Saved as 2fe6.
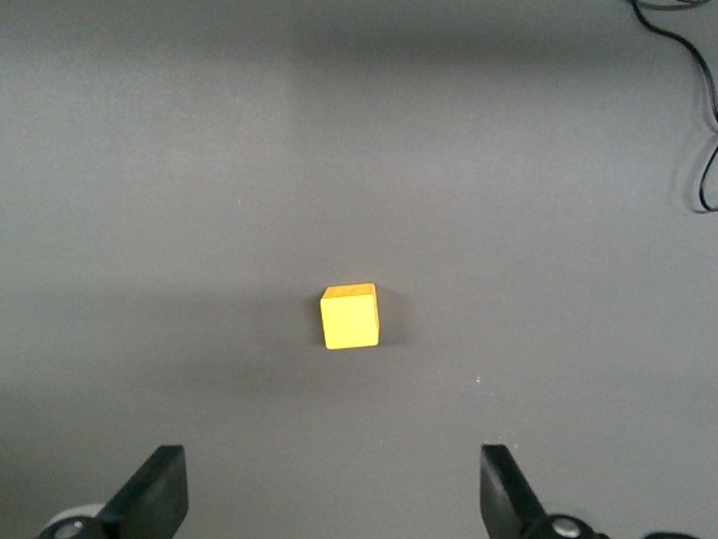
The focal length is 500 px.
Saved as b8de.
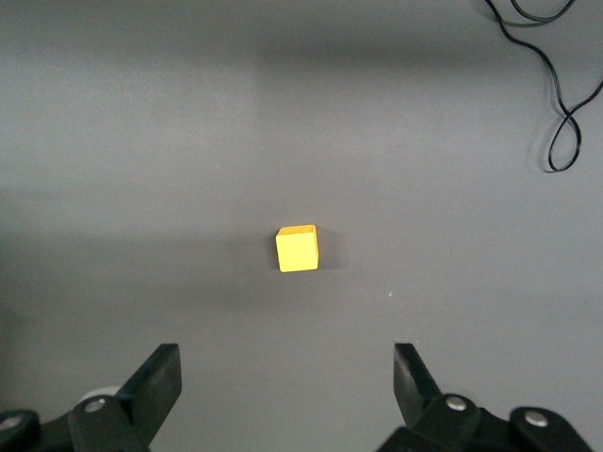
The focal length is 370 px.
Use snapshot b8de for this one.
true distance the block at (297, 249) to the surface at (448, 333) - 271 millimeters
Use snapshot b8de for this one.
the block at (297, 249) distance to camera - 479 millimeters
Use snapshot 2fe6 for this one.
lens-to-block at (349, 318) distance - 475 millimeters
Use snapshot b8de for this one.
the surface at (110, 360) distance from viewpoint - 590 millimeters
